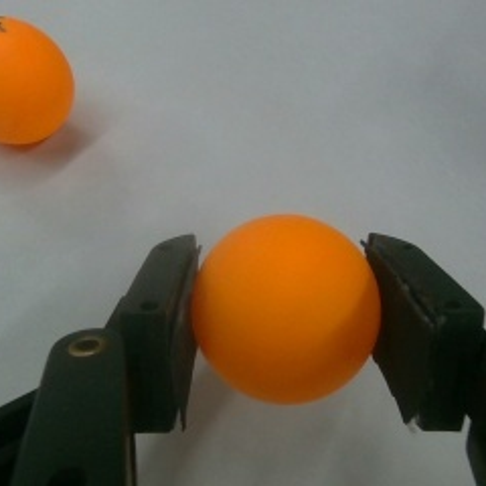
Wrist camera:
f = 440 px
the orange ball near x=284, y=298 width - 3.3 cm.
